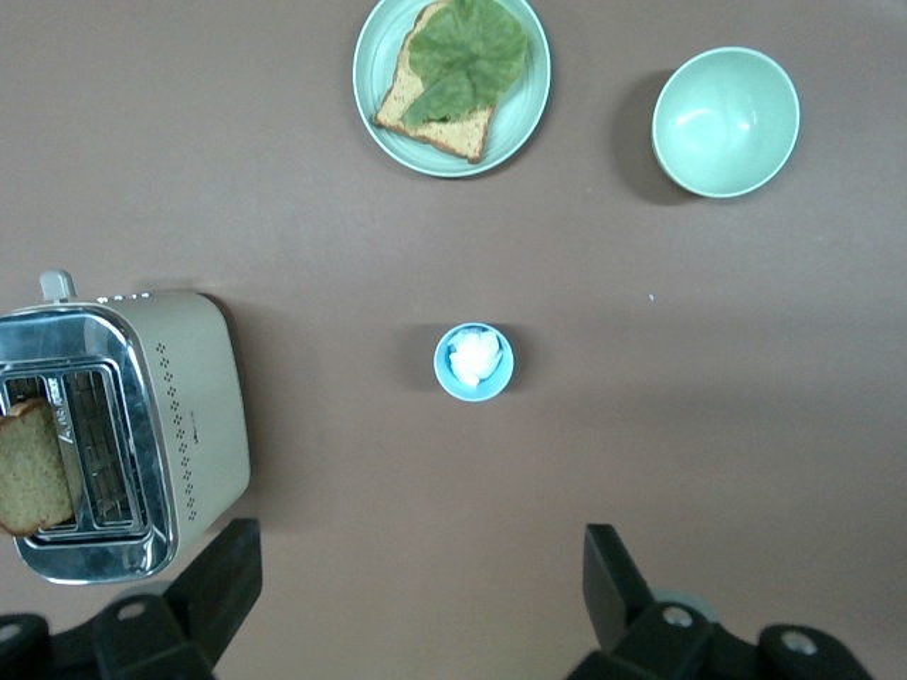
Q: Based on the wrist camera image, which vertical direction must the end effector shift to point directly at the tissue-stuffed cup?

up

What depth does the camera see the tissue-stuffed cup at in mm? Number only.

588

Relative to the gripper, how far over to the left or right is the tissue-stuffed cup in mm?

right: 27

